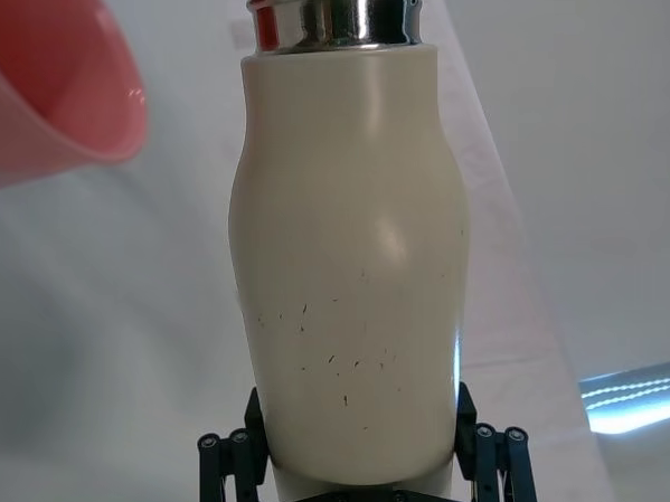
In this picture, how far from the camera is the cup lid @ 48,86?
(1) 71 millimetres (2) 308 millimetres (3) 148 millimetres (4) 640 millimetres
=> (3) 148 millimetres
Distance between the cup lid @ 48,86 and the thermos @ 350,271 please
(1) 88 millimetres (2) 175 millimetres (3) 124 millimetres (4) 62 millimetres
=> (3) 124 millimetres
is the camera less than 140 millimetres away from the thermos @ 350,271
(1) Yes (2) No
=> (1) Yes
